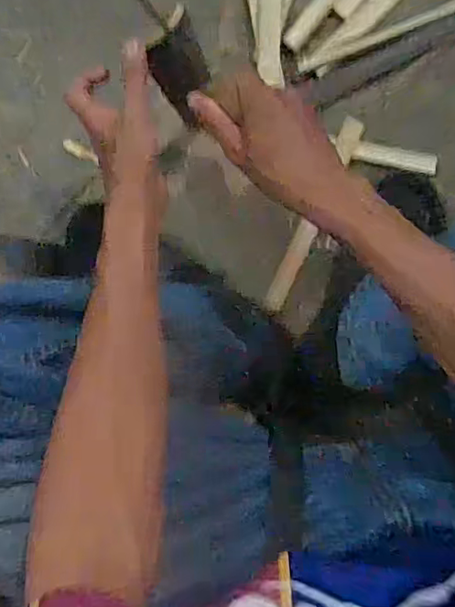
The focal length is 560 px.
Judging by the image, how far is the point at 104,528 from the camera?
315mm

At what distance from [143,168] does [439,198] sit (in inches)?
15.25

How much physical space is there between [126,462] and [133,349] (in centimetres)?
6.9

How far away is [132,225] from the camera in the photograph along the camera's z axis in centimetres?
40.2

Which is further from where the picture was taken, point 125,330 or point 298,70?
point 298,70

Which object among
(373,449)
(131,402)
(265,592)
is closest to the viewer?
(265,592)

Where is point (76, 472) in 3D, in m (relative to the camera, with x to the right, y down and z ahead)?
(-0.086, 0.094, 0.322)

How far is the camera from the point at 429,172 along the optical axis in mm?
650

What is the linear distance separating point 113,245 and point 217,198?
0.947ft

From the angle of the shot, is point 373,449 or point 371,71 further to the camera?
point 371,71

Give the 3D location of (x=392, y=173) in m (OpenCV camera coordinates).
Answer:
(0.191, -0.155, 0.660)

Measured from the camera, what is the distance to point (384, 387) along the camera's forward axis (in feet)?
1.360

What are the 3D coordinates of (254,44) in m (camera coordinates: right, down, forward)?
(0.031, -0.304, 0.624)

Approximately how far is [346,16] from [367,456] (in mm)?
499

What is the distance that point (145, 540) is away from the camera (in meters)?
0.325

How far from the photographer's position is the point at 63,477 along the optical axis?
1.054 feet

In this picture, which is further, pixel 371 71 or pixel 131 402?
pixel 371 71

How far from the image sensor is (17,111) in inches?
25.41

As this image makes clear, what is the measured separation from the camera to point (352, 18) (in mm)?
636

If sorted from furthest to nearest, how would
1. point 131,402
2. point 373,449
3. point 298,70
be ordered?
1. point 298,70
2. point 373,449
3. point 131,402

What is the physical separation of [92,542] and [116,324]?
0.127 meters

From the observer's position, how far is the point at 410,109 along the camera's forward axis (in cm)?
64.9

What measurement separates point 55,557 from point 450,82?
62.4 cm
